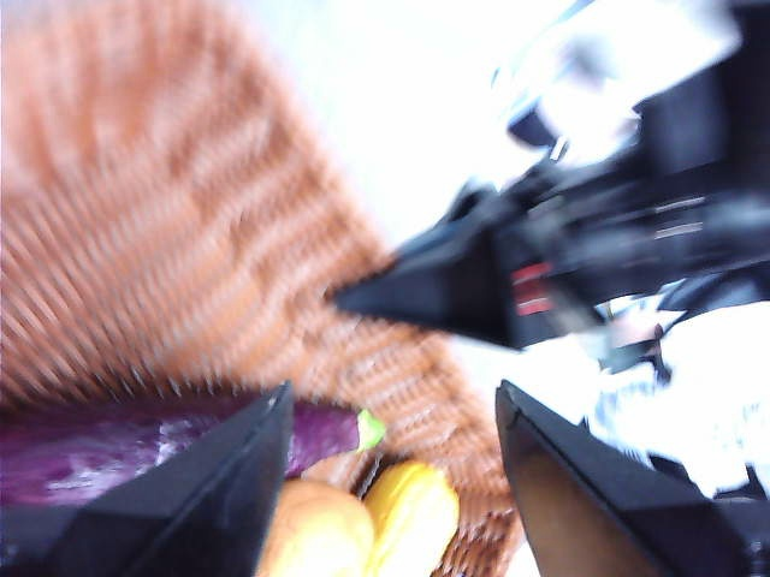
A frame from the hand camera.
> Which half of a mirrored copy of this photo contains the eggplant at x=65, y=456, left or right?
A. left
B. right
B
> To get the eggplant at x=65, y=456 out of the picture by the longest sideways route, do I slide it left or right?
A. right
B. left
A
